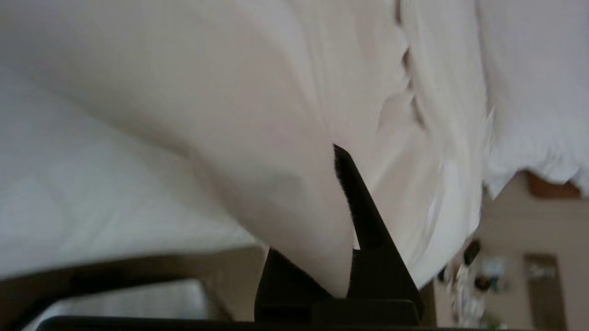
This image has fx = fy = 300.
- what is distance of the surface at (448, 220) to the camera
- 51.9 centimetres
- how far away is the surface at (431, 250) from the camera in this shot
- 50.4 centimetres
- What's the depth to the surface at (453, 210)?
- 52.8 centimetres
